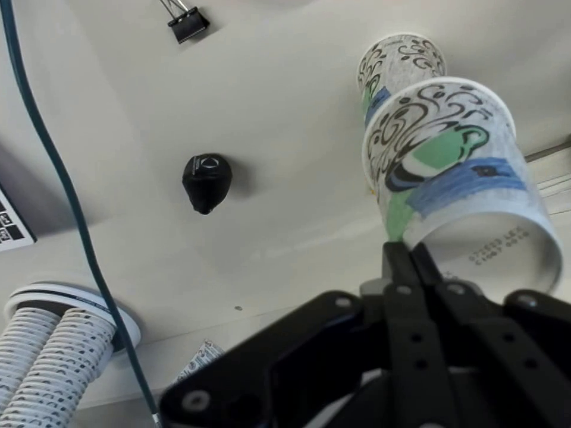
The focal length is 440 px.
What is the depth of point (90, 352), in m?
0.741
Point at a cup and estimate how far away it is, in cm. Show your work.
Location: (451, 185)
Edge pixels: (384, 224), (527, 170)
Size in pixels = sqrt((527 - 384)^2 + (224 - 170)^2) = 153 px
Real size ≈ 6.2 cm
Distance = focal length * real size / size in pixels = 440 * 6.2 / 153 = 17.8 cm
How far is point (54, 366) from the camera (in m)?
0.692
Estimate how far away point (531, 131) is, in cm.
46.9
